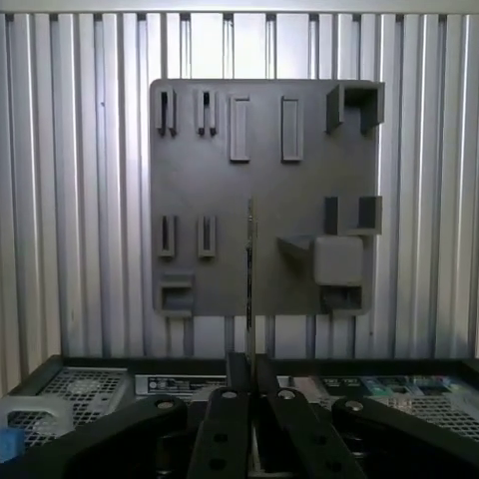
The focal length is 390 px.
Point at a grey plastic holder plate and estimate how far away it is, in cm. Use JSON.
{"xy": [289, 145], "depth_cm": 35.1}
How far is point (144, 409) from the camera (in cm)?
9.7
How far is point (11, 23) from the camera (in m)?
0.360
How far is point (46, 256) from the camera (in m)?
0.368
